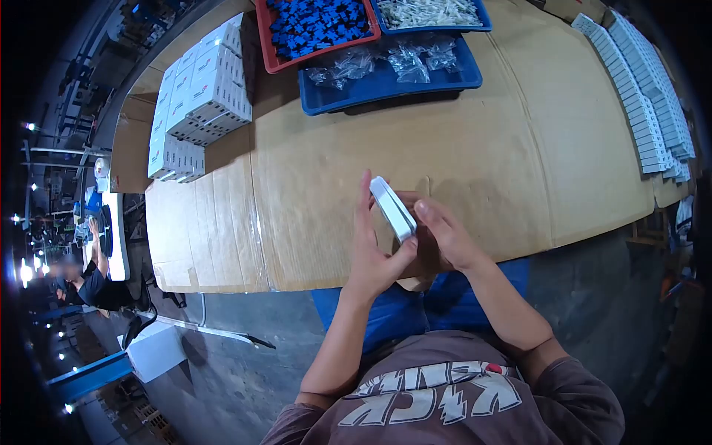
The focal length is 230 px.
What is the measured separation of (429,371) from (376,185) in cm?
28.8

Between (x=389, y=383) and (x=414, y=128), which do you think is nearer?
(x=389, y=383)

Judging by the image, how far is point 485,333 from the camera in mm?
356

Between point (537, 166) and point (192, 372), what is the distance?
2.927 m

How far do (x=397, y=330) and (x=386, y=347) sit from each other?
4.2 centimetres

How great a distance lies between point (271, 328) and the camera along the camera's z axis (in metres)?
1.313

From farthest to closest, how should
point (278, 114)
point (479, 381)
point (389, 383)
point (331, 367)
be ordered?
point (278, 114) > point (331, 367) > point (389, 383) > point (479, 381)

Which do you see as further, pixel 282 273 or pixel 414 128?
pixel 282 273

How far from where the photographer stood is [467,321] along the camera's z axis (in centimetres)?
37.7

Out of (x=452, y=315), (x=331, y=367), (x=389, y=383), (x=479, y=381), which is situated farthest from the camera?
(x=452, y=315)

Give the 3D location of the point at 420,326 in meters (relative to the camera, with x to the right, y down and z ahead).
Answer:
(0.112, 0.188, 0.403)

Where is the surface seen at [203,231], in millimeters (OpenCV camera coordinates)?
(-422, 7, 501)

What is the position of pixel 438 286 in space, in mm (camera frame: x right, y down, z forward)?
(165, 124, 464)

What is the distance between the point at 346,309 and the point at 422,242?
0.167 meters

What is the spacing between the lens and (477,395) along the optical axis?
20.9 cm

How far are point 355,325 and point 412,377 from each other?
0.125 m

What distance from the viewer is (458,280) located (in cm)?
43.2

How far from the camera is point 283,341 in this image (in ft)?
4.323

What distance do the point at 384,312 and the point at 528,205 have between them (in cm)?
36.6

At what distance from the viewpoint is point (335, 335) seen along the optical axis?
34.7cm

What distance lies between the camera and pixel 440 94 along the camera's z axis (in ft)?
1.240

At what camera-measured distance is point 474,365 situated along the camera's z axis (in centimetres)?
27.4
